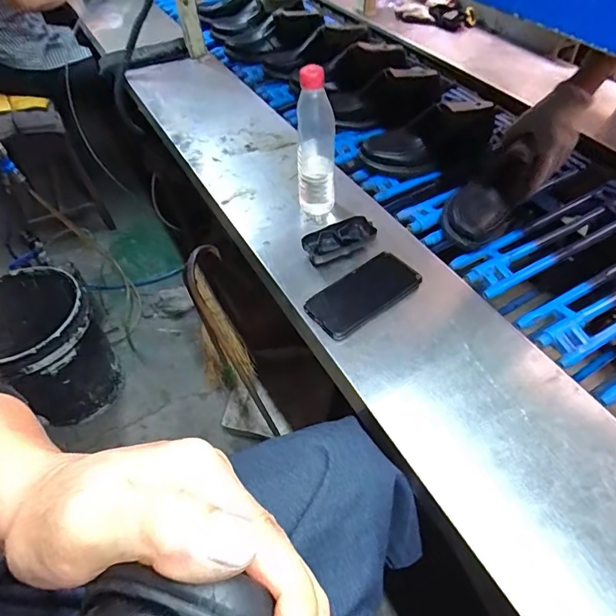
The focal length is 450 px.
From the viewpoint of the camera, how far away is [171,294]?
1621 millimetres

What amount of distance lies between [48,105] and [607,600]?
1849 millimetres

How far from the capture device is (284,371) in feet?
4.749

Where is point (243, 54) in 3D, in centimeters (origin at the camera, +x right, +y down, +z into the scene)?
(-18.4, -71.9, 129.7)

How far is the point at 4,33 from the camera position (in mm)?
1493

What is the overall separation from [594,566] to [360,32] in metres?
1.212

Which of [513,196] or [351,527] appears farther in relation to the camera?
[513,196]

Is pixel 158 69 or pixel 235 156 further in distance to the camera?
pixel 158 69

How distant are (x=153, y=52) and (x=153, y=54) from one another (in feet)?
0.033

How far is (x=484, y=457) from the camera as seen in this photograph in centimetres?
49.4

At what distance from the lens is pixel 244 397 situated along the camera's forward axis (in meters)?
1.384

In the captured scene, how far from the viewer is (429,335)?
601 millimetres

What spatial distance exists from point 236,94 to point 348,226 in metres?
0.557

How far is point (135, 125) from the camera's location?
4.145 feet

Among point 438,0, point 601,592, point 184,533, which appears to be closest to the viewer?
point 184,533

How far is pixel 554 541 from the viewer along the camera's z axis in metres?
0.436

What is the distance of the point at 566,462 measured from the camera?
19.17 inches

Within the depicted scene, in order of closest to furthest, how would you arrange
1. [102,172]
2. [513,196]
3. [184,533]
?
[184,533] → [513,196] → [102,172]

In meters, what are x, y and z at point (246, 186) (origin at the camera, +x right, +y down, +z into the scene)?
(-0.113, -0.222, 0.834)

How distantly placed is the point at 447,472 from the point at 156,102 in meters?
0.995

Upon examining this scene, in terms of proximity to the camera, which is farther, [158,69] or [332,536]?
[158,69]

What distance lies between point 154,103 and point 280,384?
0.853 m

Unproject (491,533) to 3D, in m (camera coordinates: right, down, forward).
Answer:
(0.180, 0.221, 0.442)
